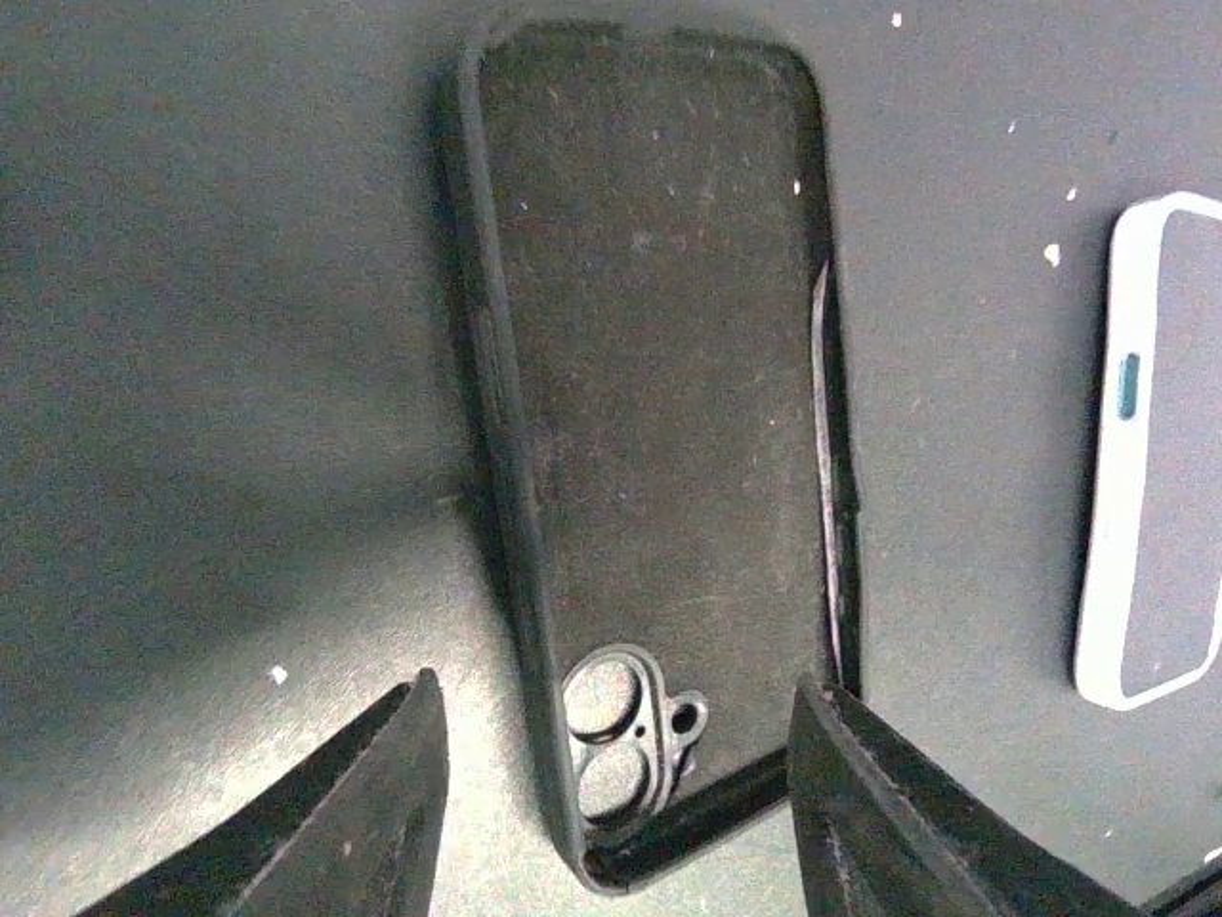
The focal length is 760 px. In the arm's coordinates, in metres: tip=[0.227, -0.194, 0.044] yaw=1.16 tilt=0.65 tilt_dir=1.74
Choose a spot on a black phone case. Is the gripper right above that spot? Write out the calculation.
Black phone case: pixel (638, 180)
Spot straight below the gripper: (494, 636)
Error right in the image ≈ 0.028 m
Error up in the image ≈ 0.080 m
Image right, in the arm's axes = (cos(yaw), sin(yaw)) = (cos(1.16), sin(1.16)) = (0.399, 0.917)
Image up, in the arm's axes = (-sin(yaw), cos(yaw)) = (-0.917, 0.399)
Move = error right * image right + error up * image up = 0.028 * (0.399, 0.917) + 0.080 * (-0.917, 0.399) = (-0.062, 0.058) m
Target = tip + move = (0.227, -0.194) + (-0.062, 0.058) = (0.165, -0.136) m
Distance to move = sqrt((-0.062)^2 + 0.058^2) = 0.085 m
Lined up (within 0.02 m)? 0.085 >= 0.02, so no
